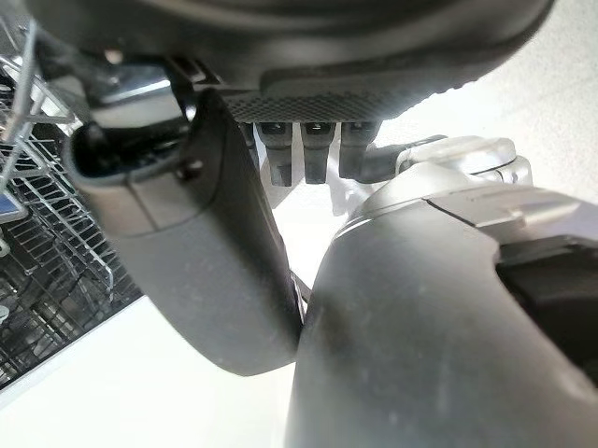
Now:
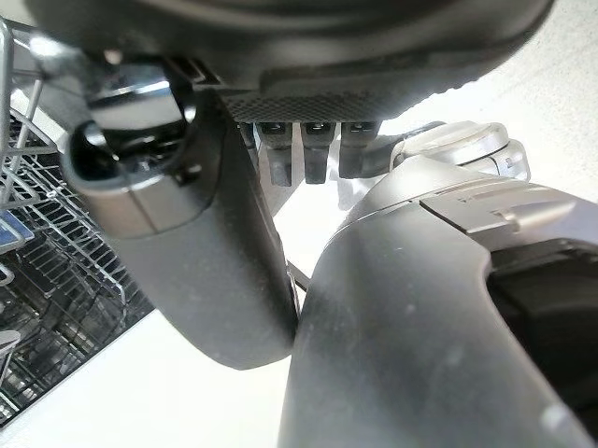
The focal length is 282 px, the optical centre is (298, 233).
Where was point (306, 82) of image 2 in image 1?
on the gripper
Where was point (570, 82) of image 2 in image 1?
[571, 110]
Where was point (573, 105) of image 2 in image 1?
[571, 133]
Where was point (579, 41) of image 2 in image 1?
[584, 72]
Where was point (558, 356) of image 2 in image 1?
on the gripper
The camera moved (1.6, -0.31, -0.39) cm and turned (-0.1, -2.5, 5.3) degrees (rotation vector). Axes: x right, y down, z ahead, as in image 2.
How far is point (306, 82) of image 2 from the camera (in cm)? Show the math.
Match in image 1: it moves with the camera, so can't triangulate
Depth by eye ≈ 5.5 cm
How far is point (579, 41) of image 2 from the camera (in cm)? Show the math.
Match in image 1: (584, 72)
Lens distortion: too large to triangulate
Depth by eye ≈ 49.4 cm
